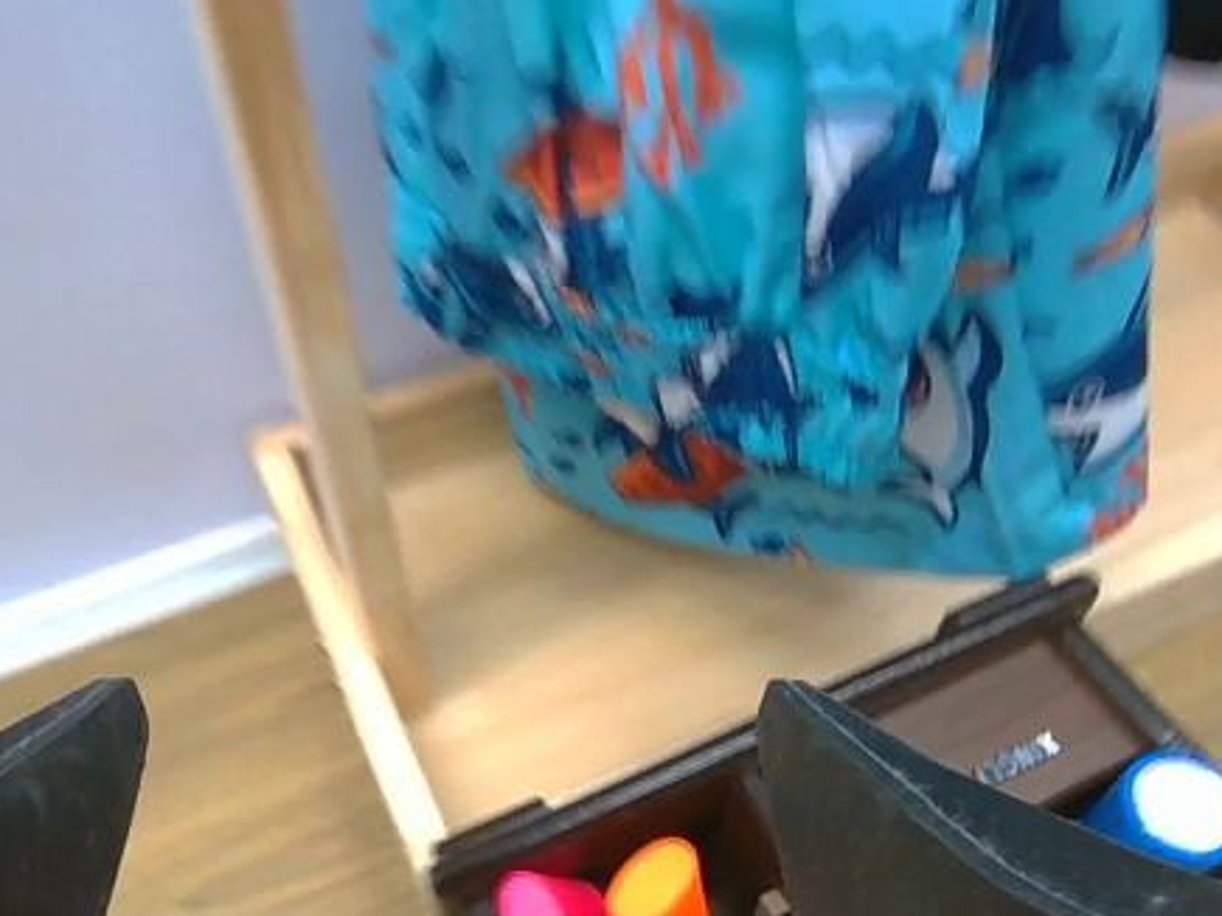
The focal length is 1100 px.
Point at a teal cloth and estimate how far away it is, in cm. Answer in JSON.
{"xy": [773, 169], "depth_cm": 27.4}
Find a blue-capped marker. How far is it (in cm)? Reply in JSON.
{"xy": [1178, 810], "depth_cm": 25.0}
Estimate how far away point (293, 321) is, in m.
0.290
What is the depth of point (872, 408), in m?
0.296
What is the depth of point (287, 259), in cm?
27.6
